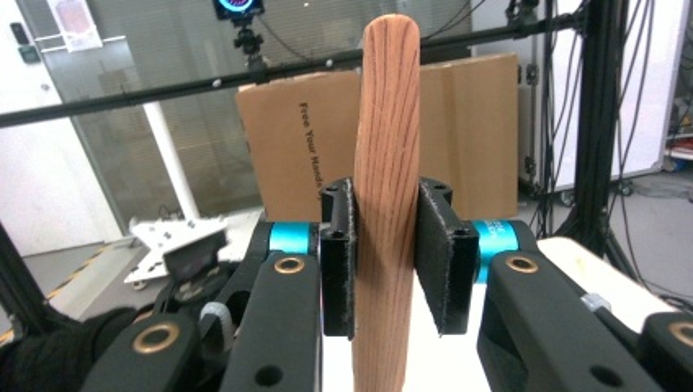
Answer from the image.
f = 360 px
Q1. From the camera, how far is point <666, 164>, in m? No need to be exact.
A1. 2.17 metres.

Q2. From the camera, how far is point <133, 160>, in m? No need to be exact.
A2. 2.52 metres.

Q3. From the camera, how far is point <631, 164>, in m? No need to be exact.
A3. 2.02 metres.

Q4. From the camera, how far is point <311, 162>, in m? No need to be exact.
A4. 1.91 metres.

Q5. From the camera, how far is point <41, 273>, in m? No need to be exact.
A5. 2.37 metres.

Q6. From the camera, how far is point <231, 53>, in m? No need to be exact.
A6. 2.38 metres.

